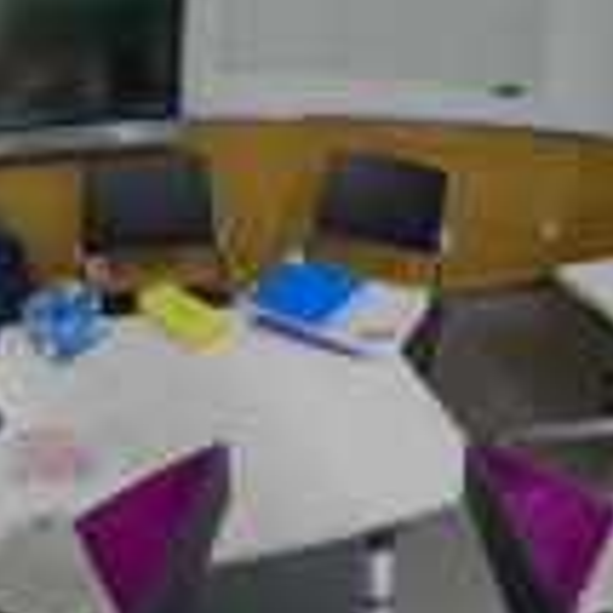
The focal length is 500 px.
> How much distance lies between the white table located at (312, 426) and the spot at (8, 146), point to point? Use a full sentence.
Measured in 3D, the distance from the white table located at (312, 426) to the spot at (8, 146) is 4.5 ft.
